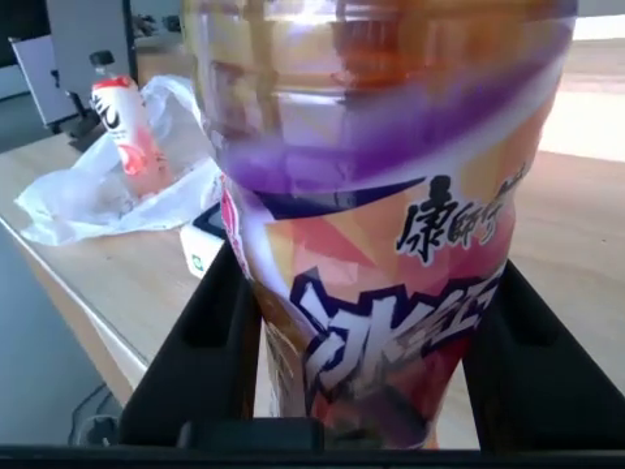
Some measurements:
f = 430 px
I'd like to know which is nearer the camera: the surface at [100, 310] or the surface at [214, 411]. That's the surface at [214, 411].
Report the depth value at the surface at [263, 237]. The depth is 3.0 inches.
The surface at [149, 98] — depth? 27.0 inches.
Which has the lower depth value, the surface at [503, 305] or the surface at [358, 206]? The surface at [358, 206], by the look of it.
What's the distance from my viewpoint to the surface at [496, 335]? I'd say 3.2 inches.
